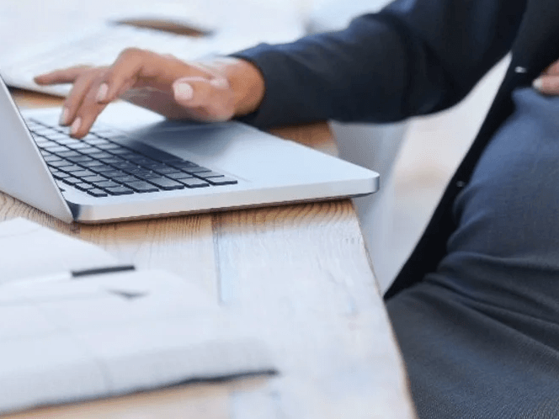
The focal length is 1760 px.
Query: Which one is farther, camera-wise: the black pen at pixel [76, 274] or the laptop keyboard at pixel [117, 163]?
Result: The laptop keyboard.
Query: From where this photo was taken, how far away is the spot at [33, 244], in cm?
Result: 115.5 cm.
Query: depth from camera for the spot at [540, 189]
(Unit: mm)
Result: 1450 mm.
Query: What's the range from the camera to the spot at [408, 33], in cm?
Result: 166.6 cm.
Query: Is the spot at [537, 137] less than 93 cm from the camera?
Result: No.
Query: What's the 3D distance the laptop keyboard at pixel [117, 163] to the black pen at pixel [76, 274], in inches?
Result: 9.4 in.
